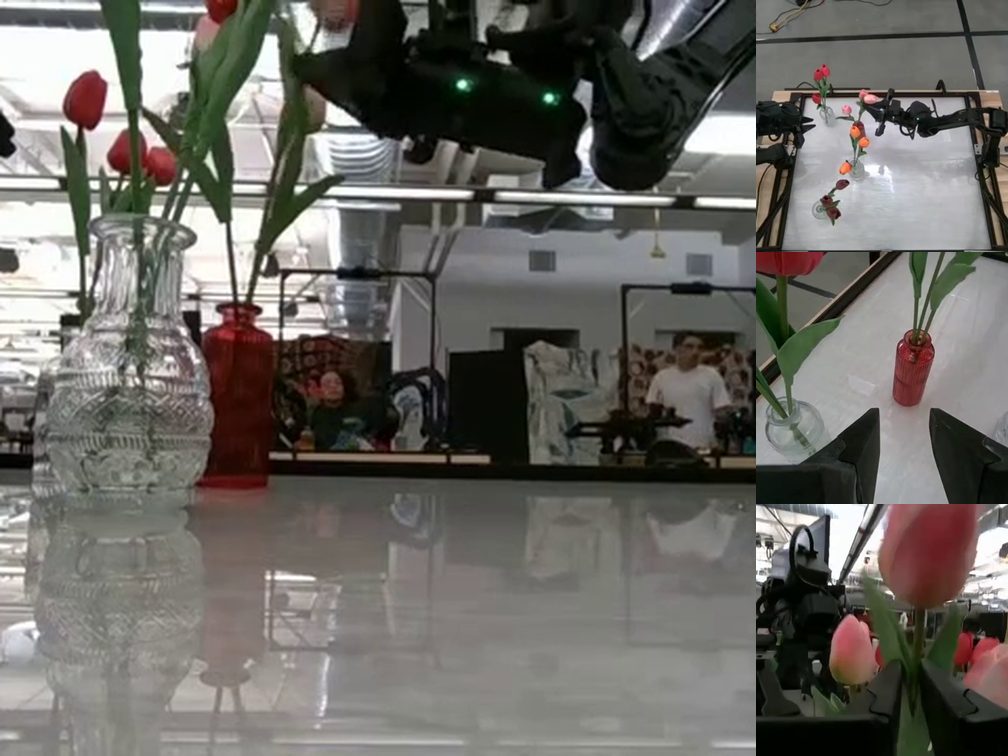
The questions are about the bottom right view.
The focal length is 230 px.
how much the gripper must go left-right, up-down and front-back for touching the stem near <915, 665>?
Right 0.1 in; up 0.2 in; back 0.2 in

